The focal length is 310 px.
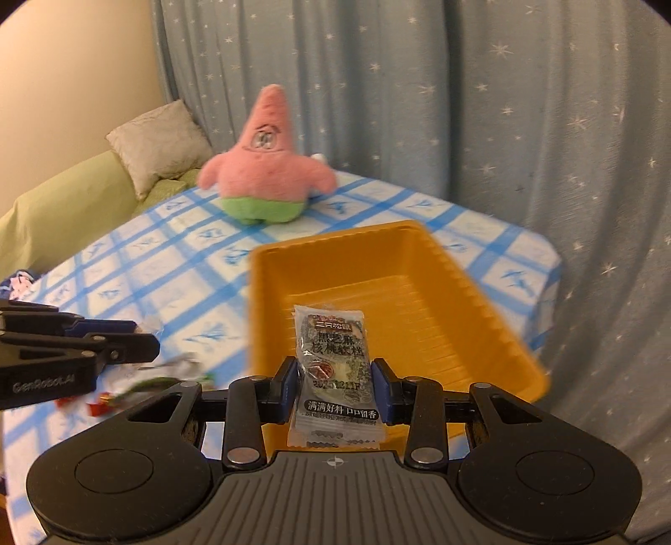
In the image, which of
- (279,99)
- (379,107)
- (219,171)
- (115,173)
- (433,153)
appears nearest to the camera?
(279,99)

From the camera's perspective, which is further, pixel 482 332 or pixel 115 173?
pixel 115 173

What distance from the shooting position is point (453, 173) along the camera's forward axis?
2.023 feet

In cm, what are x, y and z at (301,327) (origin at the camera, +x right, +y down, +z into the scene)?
(-1.6, 1.8, 15.1)

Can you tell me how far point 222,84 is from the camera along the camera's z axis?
1.02 metres

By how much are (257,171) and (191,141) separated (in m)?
1.06

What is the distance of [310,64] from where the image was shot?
667mm

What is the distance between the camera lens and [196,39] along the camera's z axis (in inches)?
35.53

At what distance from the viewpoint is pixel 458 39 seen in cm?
41.1

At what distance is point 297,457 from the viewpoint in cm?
5.7

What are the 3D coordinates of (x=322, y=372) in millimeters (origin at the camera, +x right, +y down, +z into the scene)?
(-5, 36, 133)

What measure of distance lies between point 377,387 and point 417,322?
0.760ft

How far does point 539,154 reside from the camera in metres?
0.43

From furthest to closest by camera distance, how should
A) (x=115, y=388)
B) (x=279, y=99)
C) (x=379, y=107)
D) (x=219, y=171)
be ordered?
(x=379, y=107) > (x=219, y=171) > (x=279, y=99) > (x=115, y=388)

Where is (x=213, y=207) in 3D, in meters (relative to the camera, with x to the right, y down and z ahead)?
(-0.266, -0.180, 0.634)

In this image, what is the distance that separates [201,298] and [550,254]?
1.781 ft

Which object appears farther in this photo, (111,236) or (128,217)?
(128,217)

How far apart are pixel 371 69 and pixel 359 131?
17.8 cm

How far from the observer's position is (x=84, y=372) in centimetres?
10.2

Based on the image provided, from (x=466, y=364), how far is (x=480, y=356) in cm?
2.3

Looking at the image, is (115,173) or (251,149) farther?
(115,173)

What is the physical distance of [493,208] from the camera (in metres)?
0.59

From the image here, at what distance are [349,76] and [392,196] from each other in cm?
36.1
